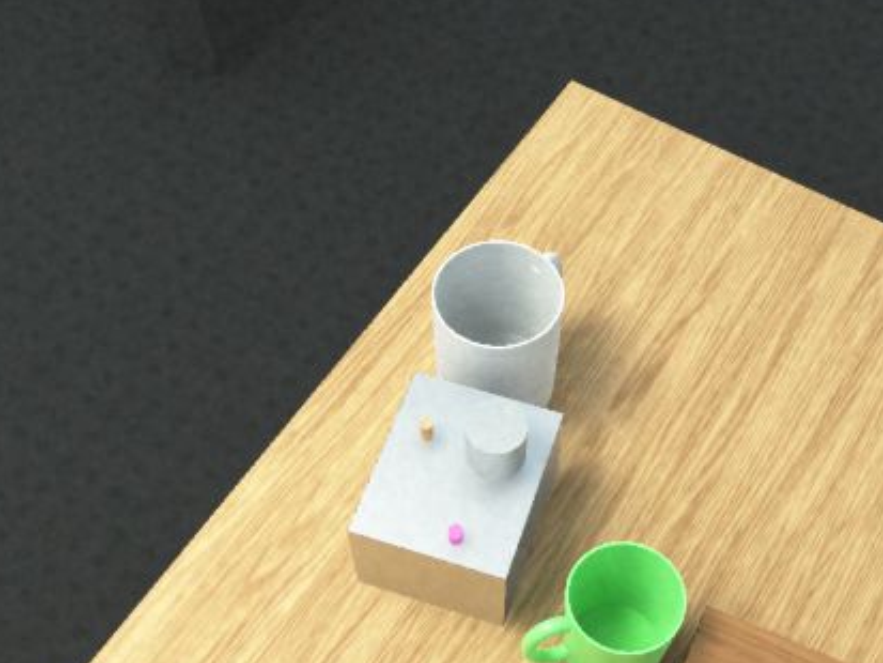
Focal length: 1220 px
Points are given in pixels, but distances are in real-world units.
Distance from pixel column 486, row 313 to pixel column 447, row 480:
6.8 in
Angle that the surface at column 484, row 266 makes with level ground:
90°
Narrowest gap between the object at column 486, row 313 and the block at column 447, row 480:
0.5 in
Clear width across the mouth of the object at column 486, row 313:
3.3 in
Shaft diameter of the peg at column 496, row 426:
1.5 in
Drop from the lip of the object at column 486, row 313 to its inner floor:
4.0 in
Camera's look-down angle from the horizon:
55°
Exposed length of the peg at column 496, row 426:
1.3 in
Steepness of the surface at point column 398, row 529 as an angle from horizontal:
0°
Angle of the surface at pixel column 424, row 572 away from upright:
0°
